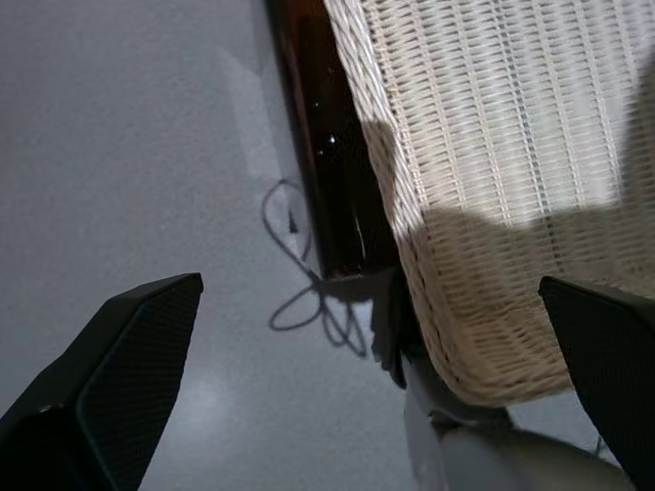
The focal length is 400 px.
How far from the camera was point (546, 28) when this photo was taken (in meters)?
0.248

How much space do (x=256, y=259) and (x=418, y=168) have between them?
0.409 m

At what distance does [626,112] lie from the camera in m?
0.247

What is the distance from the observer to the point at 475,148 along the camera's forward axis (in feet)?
0.826

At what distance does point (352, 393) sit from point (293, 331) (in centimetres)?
13.5

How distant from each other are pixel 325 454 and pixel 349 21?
0.632 m

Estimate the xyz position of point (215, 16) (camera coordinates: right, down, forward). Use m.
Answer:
(-0.167, -0.353, 0.597)

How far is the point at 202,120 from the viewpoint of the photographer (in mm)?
611

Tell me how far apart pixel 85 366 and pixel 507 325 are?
0.246 m

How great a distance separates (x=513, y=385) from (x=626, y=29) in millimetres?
229

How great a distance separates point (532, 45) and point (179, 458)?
2.408 feet

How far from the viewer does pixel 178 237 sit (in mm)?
629

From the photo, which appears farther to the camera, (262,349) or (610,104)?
(262,349)

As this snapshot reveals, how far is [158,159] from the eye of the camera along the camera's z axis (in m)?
0.621

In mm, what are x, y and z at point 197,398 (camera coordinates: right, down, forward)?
(-210, 241, 648)

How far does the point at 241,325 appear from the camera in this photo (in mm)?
630

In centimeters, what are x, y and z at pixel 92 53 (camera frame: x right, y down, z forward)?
(-36.4, -30.8, 61.4)

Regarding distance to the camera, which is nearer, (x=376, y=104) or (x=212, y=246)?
(x=376, y=104)

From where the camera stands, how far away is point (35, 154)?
0.637 m

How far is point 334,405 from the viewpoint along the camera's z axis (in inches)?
24.93

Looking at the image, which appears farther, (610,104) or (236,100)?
(236,100)
